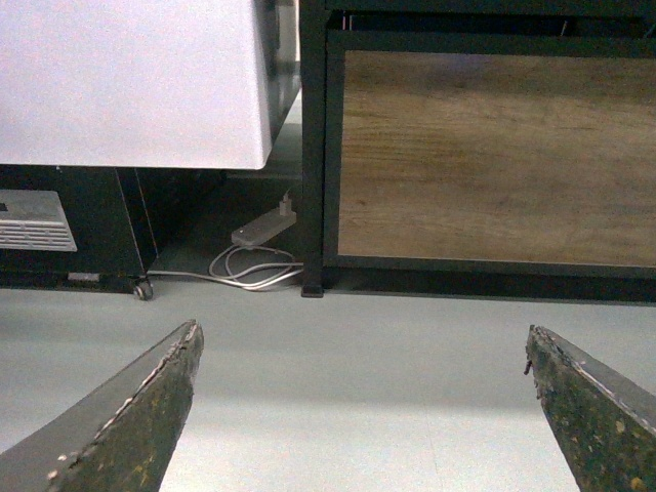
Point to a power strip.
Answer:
(260,231)

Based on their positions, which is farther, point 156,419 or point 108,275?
point 108,275

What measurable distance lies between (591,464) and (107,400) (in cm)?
9.1

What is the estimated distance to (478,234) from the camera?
0.84 meters

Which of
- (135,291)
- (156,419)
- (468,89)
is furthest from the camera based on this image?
(135,291)

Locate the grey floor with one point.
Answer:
[359,349]

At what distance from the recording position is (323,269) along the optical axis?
931mm

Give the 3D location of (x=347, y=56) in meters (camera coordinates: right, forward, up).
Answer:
(0.034, 0.671, 0.318)

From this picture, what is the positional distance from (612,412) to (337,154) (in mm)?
712

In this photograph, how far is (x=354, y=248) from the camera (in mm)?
878

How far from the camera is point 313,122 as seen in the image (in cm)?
71.2

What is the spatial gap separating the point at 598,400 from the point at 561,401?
0.035ft

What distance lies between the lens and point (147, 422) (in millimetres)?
75

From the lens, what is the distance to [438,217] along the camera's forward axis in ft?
2.70

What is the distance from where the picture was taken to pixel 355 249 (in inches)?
34.55

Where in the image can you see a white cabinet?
(132,82)

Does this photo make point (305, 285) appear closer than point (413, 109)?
No

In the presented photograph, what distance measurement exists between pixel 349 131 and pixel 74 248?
0.66 m

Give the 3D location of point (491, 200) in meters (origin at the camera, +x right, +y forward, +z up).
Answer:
(0.322, 0.797, 0.097)

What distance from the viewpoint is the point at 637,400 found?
7.2 centimetres
